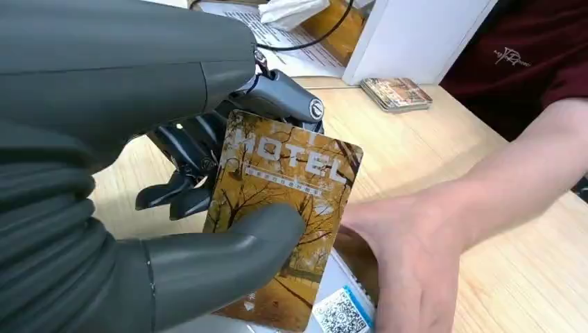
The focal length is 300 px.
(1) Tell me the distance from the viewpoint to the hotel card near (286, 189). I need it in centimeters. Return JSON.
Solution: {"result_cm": 17.5}
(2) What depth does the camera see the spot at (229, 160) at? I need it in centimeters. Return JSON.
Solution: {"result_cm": 17.3}
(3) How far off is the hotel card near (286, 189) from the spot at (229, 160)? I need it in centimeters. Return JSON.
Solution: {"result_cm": 3.6}
